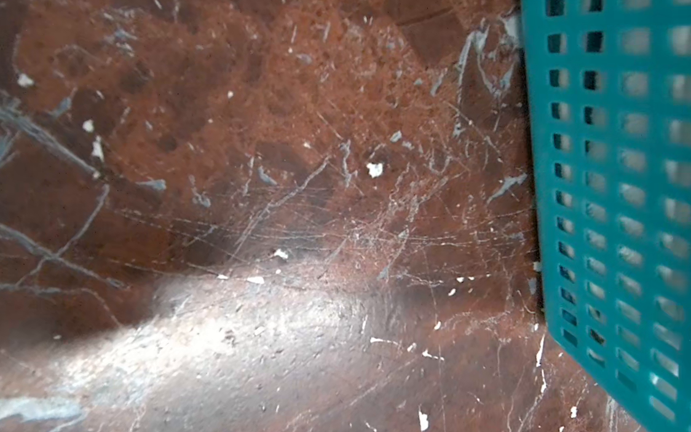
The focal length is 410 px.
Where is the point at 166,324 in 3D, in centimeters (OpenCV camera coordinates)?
(-5.5, 3.1, 11.9)

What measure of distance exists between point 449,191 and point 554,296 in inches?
2.88

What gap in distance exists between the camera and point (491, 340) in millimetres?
199

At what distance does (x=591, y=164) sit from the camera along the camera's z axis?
0.15 meters

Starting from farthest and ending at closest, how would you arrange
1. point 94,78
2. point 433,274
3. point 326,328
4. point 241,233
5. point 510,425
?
point 510,425
point 433,274
point 326,328
point 241,233
point 94,78

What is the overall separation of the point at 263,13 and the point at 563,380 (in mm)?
233

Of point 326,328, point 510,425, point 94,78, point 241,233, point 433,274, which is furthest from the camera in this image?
point 510,425

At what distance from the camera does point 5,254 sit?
0.09 m

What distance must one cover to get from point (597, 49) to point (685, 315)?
7.8 cm

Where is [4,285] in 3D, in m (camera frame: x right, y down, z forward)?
(-0.087, 0.017, 0.095)

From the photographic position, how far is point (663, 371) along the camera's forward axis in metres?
0.15

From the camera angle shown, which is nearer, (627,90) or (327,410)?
(627,90)

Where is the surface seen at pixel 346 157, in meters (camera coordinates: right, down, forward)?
(-0.001, -0.018, 0.138)

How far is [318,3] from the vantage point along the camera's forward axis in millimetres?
122

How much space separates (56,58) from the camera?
0.09m

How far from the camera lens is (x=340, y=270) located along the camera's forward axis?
14.7 centimetres

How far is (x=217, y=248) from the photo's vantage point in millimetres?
122

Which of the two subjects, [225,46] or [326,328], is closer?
[225,46]

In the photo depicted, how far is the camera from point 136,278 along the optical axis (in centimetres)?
11.1

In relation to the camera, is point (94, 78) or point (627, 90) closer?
point (94, 78)

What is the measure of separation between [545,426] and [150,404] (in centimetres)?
21.7

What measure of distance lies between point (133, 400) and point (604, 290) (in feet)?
0.55

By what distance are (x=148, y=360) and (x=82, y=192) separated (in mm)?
51
